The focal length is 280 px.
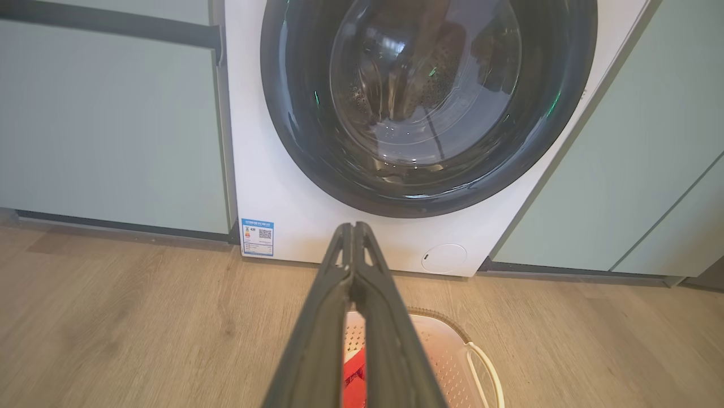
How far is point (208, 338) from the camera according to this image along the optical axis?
0.52m

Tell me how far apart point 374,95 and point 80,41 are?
1.450ft

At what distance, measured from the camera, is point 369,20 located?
15.46 inches

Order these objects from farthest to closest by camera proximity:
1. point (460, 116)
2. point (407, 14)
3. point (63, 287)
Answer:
point (63, 287)
point (460, 116)
point (407, 14)

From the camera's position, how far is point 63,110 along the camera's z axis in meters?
0.43

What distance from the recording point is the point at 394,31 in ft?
1.35

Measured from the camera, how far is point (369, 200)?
1.690 feet

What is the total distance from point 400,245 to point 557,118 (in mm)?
390

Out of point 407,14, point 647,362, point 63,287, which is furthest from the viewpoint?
point 647,362

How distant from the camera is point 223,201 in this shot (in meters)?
0.56

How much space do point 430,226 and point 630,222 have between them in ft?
1.79

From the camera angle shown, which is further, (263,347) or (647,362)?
(647,362)

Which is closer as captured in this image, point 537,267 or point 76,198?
point 76,198

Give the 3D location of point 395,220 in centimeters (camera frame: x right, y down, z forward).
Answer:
(7.6, 5.1, 59.7)

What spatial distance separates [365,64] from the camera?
0.44 m

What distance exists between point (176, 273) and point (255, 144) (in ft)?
1.23

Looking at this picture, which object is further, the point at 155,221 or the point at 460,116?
the point at 155,221

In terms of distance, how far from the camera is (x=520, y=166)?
1.596ft

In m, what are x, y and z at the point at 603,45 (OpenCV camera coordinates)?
(0.386, -0.239, 0.420)

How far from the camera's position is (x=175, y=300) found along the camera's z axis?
1.851ft

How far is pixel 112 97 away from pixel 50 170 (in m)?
0.23

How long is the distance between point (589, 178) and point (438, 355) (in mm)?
494

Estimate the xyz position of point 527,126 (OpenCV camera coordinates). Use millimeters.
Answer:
(279, -116, 457)
